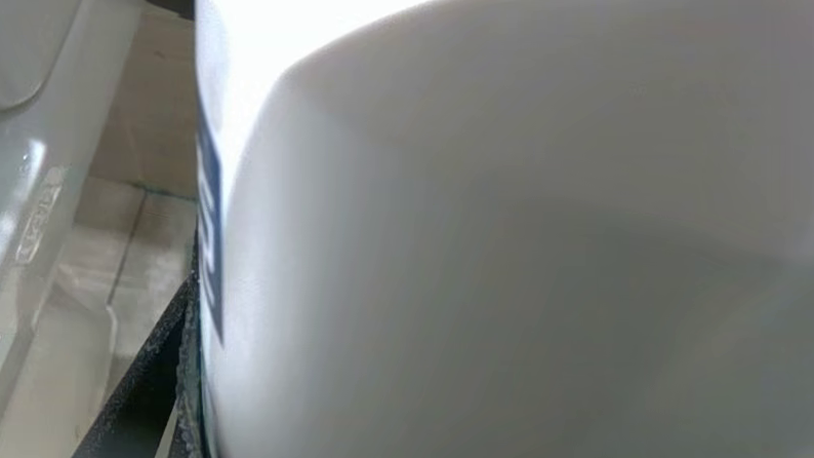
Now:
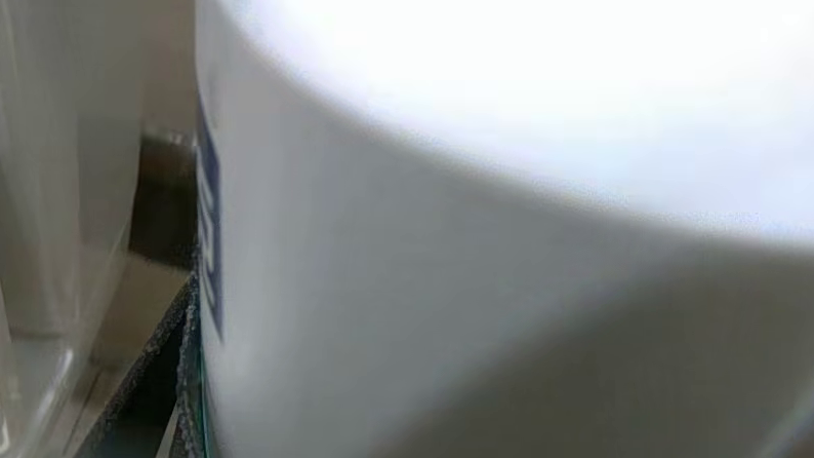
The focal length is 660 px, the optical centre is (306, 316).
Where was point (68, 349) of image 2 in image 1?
[32, 140]
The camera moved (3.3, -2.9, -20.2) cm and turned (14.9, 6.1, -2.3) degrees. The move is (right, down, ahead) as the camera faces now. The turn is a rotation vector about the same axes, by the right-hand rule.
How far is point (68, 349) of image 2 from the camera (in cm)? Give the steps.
Same point in image 1: (32, 140)
Lens distortion: small
Corrected for the turn = (32, 140) rotated by (-14.9, -6.1, 2.3) degrees = (-38, 299)
Shift in x = -38 − 68 = -106 px
Pixels from centre = -38 − 306 = -344 px
Depth = (focal length × move right − pixels from centre × move ahead) / shift = (660 × 3.3 − (-344) × (-20.2)) / (-106) = (2178 − 6948.8) / (-106) = -4770.8 / (-106) = 45.0 cm
